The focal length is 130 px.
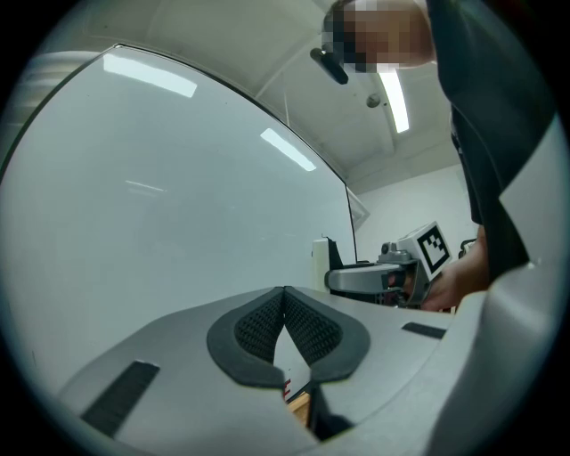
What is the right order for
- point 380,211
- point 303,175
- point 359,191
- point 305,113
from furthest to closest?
point 359,191, point 380,211, point 305,113, point 303,175

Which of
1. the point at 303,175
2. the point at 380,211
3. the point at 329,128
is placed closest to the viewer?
the point at 303,175

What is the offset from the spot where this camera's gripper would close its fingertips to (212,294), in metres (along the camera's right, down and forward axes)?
(-0.118, 0.051, 0.068)

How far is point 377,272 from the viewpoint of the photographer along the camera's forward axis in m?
0.14

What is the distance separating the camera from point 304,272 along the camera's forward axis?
0.35 meters

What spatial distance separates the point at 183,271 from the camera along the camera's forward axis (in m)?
0.16

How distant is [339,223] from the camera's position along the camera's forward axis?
2.020ft

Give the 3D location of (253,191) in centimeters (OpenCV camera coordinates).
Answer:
(-6.7, -7.5, 27.7)

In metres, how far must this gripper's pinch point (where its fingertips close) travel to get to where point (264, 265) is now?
0.16

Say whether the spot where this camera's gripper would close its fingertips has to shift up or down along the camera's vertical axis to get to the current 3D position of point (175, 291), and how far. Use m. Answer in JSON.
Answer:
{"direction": "down", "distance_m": 0.036}

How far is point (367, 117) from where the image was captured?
173.4 centimetres

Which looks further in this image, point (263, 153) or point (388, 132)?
point (388, 132)

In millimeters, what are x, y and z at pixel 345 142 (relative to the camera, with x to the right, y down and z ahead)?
(1213, -1695, 2316)

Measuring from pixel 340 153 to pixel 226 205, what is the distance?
314.1 centimetres

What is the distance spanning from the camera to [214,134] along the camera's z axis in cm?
22.5

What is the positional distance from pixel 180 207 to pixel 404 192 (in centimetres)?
335.1

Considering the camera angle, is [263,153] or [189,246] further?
[263,153]

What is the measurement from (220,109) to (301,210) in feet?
1.12

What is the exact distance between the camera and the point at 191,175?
7.35 inches

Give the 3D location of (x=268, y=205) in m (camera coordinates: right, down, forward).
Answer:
(-0.037, -0.047, 0.301)

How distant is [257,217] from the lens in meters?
0.27

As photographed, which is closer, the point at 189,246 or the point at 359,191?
the point at 189,246

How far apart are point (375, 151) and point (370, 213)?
1.45 metres

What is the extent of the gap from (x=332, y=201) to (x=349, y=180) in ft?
9.86

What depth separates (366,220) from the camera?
8.672 ft

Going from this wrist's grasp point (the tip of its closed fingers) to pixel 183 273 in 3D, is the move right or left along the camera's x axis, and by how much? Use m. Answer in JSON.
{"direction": "left", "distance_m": 0.150}

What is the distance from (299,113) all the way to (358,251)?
2827 millimetres
